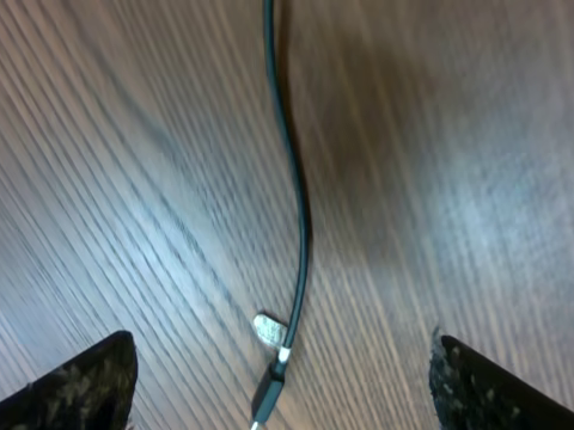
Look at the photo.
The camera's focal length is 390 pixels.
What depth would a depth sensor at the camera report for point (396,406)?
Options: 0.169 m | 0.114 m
0.169 m
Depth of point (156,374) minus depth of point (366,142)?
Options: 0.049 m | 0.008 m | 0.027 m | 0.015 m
0.049 m
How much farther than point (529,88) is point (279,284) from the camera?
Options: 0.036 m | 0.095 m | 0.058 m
0.036 m
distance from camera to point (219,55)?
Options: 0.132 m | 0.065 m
0.132 m
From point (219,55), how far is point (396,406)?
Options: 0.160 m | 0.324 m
0.160 m
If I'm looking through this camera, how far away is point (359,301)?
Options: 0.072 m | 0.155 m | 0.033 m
0.155 m
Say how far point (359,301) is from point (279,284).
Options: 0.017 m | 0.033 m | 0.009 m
0.033 m
